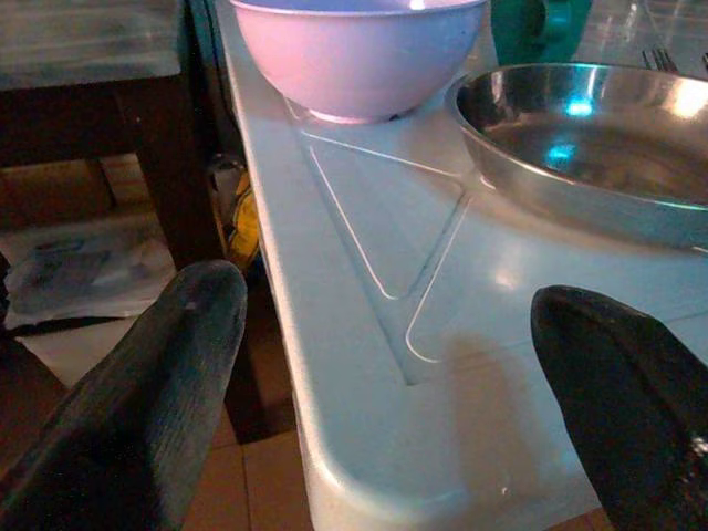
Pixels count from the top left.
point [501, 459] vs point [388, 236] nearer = point [501, 459]
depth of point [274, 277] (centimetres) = 15.9
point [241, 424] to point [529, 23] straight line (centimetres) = 74.6
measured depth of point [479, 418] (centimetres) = 10.9
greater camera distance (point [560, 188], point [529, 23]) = point [529, 23]
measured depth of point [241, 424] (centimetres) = 80.2
